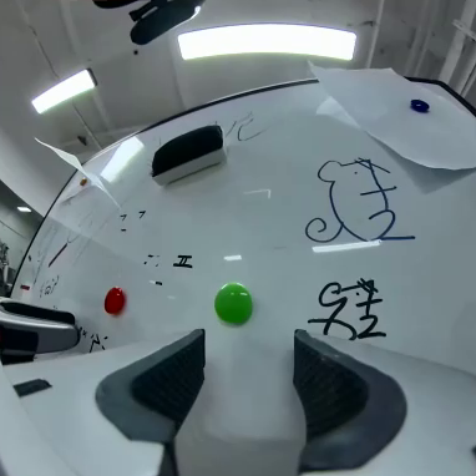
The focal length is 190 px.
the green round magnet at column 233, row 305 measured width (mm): 29
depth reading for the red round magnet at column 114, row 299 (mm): 170
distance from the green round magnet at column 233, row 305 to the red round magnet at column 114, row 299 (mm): 139
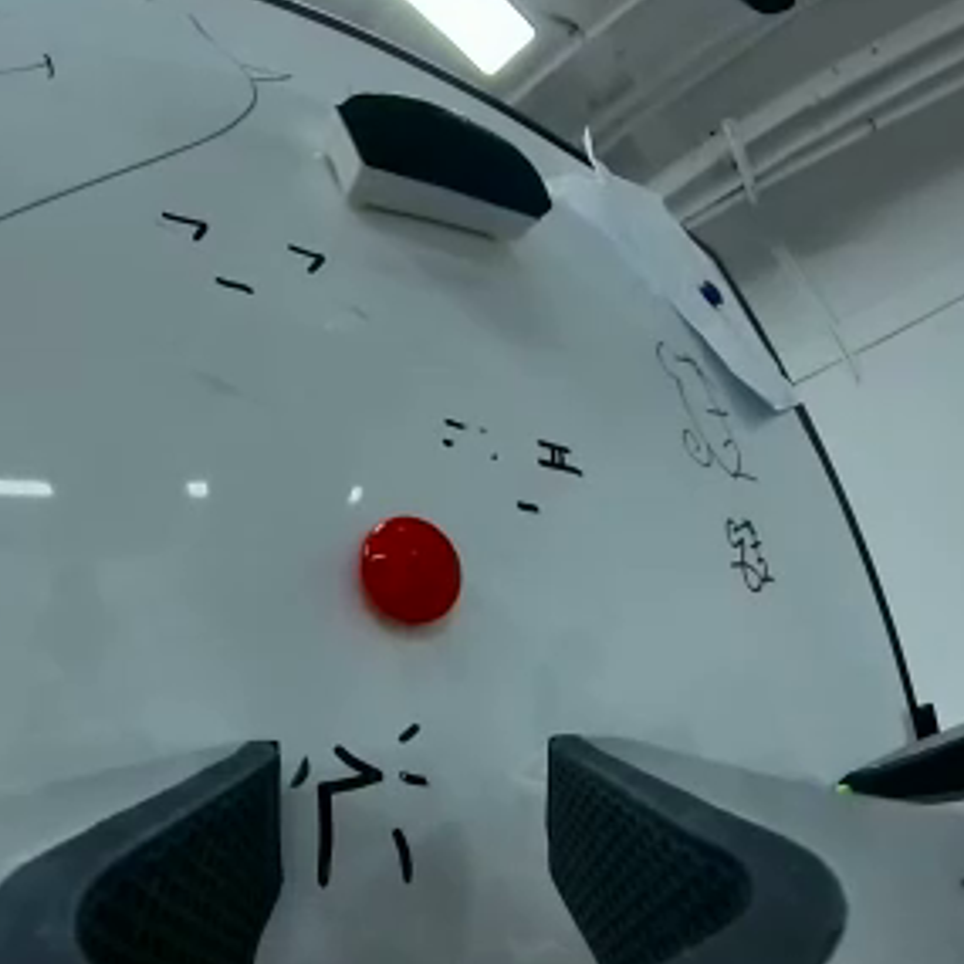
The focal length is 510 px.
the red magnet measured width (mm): 28
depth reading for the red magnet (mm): 134
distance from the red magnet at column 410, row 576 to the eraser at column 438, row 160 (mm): 192
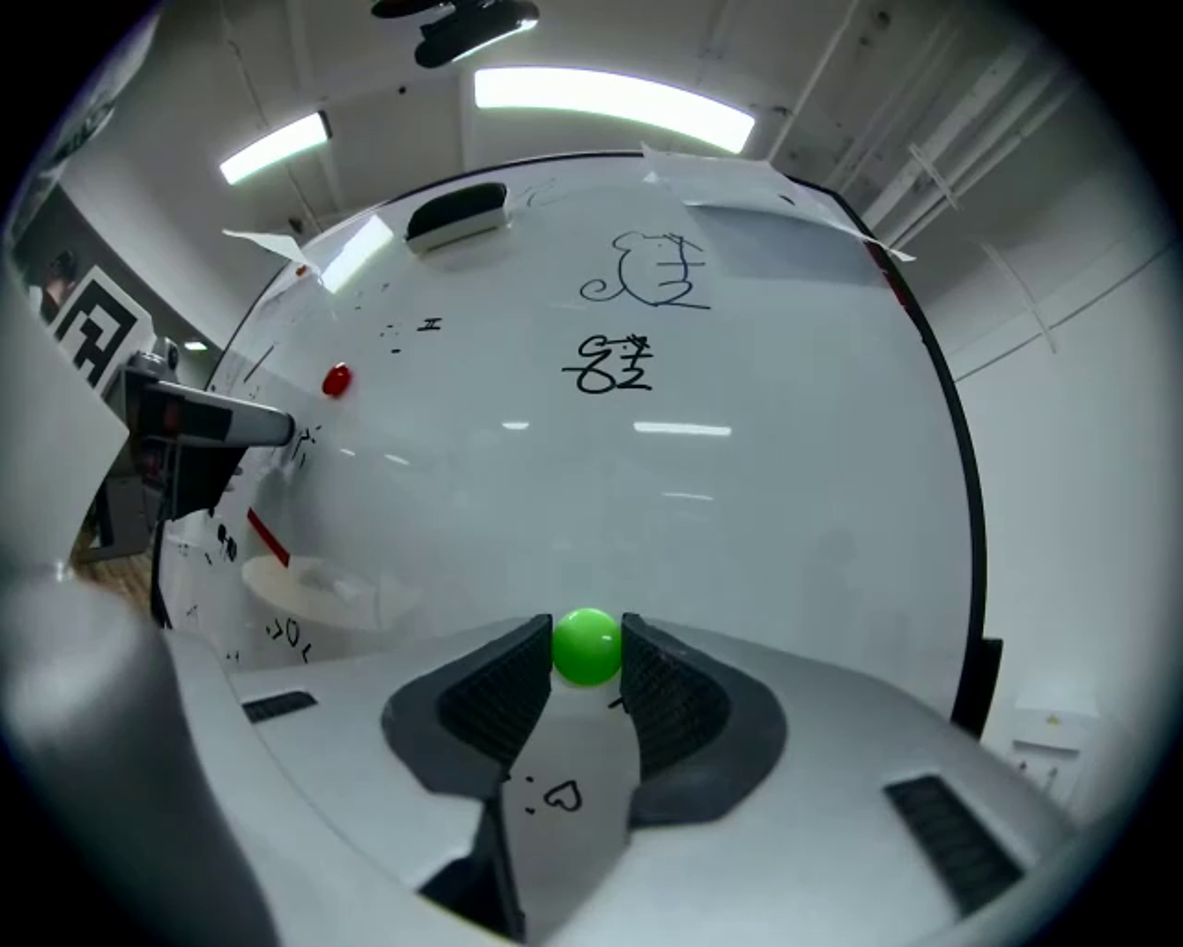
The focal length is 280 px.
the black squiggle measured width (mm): 43
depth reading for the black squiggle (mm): 152
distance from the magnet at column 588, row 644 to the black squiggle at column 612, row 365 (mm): 140
